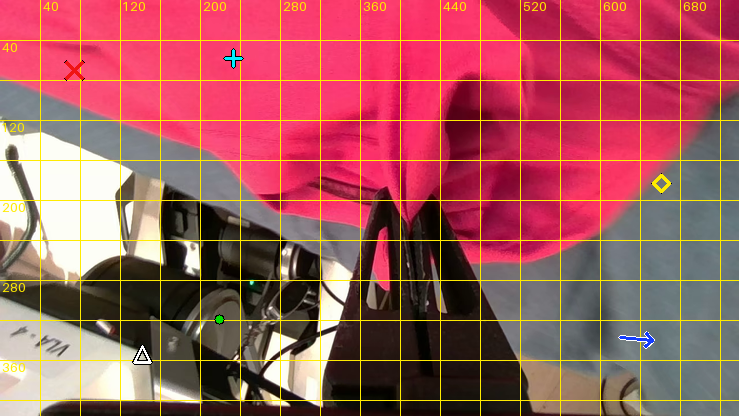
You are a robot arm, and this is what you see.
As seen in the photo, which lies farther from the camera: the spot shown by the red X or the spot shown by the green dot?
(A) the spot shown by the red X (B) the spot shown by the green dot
B
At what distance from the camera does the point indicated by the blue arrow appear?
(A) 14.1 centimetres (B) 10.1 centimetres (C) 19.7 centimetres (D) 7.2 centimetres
A
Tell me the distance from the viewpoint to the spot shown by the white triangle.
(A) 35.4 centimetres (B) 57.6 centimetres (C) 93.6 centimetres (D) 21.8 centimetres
A
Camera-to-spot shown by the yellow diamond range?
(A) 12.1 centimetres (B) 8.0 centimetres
A
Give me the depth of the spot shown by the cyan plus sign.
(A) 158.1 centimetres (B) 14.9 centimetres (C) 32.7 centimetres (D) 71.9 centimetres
B
